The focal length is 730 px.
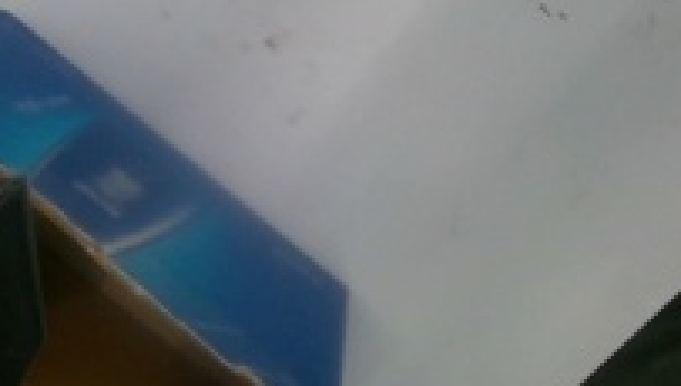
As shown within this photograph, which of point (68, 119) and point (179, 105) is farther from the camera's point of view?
point (179, 105)

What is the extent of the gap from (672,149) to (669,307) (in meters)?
0.13

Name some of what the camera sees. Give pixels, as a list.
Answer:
- box (88,260)

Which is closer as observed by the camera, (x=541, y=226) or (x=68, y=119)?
(x=68, y=119)

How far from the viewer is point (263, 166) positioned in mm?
401

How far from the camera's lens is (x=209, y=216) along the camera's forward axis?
0.35 m

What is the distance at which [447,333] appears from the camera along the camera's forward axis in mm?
423

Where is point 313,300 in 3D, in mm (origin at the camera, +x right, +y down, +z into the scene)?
(-14, 52, 358)

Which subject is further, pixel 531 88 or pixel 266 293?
pixel 531 88

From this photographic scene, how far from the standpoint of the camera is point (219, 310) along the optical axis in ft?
0.90

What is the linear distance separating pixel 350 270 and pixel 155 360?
11.7 centimetres

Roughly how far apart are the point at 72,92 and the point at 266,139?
0.10 meters

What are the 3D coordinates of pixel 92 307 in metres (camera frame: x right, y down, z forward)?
(-0.134, 0.061, 0.387)

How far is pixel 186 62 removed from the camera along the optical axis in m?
0.39

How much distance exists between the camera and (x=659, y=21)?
0.38 meters

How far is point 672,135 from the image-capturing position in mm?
397

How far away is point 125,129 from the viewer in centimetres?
36.2

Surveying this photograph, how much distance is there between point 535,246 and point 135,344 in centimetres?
22.4
